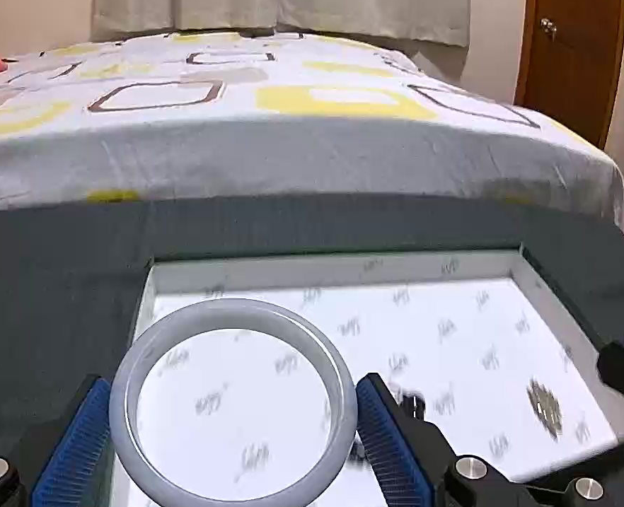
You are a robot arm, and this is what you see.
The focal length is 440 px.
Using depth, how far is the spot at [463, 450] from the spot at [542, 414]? Close to 2.8 inches.
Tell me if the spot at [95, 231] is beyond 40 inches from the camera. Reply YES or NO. NO
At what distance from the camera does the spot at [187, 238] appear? Maybe 16.9 inches.
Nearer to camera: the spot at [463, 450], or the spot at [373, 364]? The spot at [463, 450], it seems.
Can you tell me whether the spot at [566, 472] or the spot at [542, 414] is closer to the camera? the spot at [566, 472]
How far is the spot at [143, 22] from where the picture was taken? Approximately 61.4 inches.
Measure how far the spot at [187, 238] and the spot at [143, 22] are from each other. Approximately 62.4 inches.
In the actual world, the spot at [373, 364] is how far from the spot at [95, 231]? roughly 12.6 inches
